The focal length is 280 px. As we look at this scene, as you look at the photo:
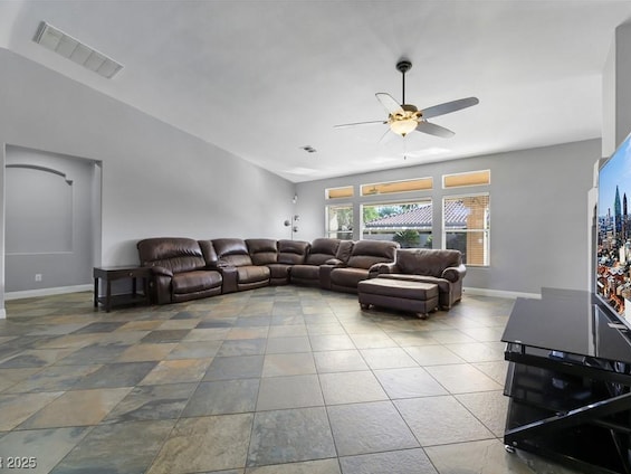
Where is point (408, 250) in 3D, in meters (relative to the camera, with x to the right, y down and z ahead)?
(1.74, 0.26, 5.16)

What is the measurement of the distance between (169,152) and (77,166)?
74.1 inches

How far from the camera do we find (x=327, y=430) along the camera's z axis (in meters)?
1.62

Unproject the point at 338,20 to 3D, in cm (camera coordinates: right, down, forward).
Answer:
(22, -194, 253)

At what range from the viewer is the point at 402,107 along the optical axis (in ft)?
9.06

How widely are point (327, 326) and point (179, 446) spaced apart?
2145mm

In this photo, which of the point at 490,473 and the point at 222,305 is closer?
the point at 490,473

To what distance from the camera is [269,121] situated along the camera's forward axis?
4.72 metres

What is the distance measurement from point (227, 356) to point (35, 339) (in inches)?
85.9

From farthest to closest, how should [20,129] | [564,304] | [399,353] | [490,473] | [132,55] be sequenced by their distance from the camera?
[20,129] → [132,55] → [399,353] → [564,304] → [490,473]

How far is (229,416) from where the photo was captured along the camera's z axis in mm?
1790

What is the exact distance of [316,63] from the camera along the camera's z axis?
311cm

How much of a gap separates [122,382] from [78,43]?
3.83m

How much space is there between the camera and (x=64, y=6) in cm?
293

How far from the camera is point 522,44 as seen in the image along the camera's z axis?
2524 millimetres

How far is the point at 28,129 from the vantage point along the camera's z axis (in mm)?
4203

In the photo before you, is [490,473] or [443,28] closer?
[490,473]

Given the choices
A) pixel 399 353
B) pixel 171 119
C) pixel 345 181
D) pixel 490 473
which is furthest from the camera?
pixel 345 181

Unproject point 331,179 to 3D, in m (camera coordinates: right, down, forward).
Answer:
(0.46, -1.58, 7.75)

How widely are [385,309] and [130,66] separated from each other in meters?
4.79

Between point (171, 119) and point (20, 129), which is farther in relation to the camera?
point (171, 119)

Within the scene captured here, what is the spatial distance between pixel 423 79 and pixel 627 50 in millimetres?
1697

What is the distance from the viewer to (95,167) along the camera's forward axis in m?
5.01
